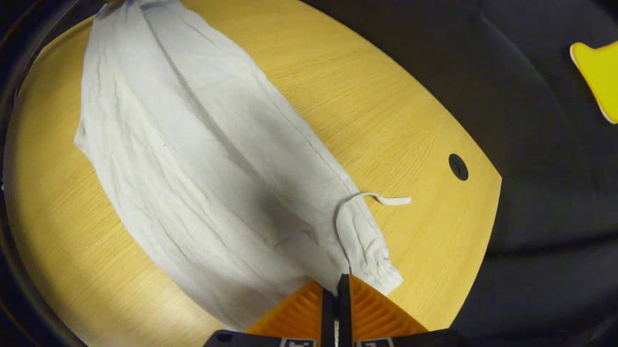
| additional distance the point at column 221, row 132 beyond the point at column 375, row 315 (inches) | 4.2 |
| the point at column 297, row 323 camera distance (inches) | 3.2 |
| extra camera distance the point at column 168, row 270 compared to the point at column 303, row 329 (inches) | 2.4 |
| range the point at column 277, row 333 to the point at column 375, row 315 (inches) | 1.8 |
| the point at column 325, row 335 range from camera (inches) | 2.7 |
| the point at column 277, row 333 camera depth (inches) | 2.8 |
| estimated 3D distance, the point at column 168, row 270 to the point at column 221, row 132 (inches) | 5.4 |
